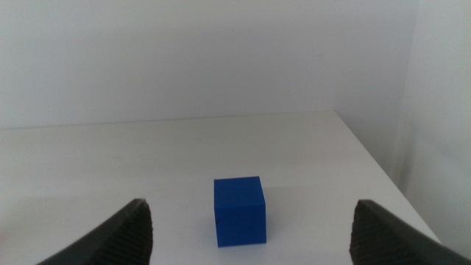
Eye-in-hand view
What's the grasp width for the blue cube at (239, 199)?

Roughly 4.7 centimetres.

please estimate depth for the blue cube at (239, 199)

Roughly 32.2 centimetres.

